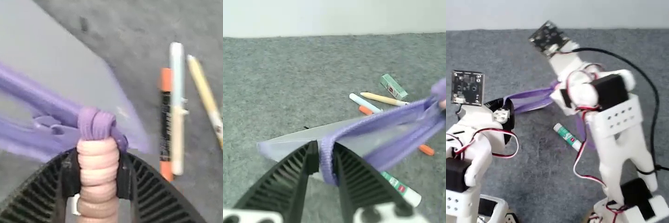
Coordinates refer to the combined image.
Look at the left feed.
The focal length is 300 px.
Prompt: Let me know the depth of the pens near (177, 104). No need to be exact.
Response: 32 cm

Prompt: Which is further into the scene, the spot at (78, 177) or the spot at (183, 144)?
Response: the spot at (183, 144)

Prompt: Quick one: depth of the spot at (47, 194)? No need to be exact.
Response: 10 cm

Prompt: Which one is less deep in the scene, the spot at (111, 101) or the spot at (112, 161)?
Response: the spot at (112, 161)

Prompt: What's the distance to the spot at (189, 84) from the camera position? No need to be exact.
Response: 33 cm

